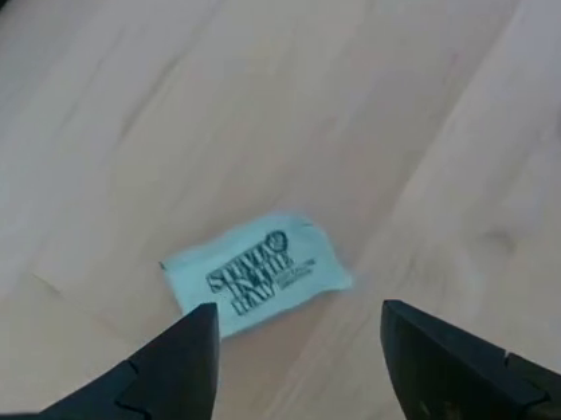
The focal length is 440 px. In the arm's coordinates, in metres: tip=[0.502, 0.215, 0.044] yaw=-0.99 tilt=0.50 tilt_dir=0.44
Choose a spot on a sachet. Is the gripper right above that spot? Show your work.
Sachet: pixel (254, 274)
Spot straight below the gripper: (279, 311)
Error right in the picture: about -0.008 m
Error up in the picture: about 0.013 m
Picture right, in the arm's axes = (cos(yaw), sin(yaw)) = (cos(-0.99), sin(-0.99)) = (0.549, -0.836)
Picture up, in the arm's axes = (-sin(yaw), cos(yaw)) = (0.836, 0.549)
Move = error right * picture right + error up * picture up = -0.008 * (0.549, -0.836) + 0.013 * (0.836, 0.549) = (0.006, 0.014) m
Goal = tip + move = (0.502, 0.215) + (0.006, 0.014) = (0.508, 0.229) m
Length of the move = sqrt(0.006^2 + 0.014^2) = 0.015 m
Lined up (within 0.02 m)? 0.015 < 0.02, so yes
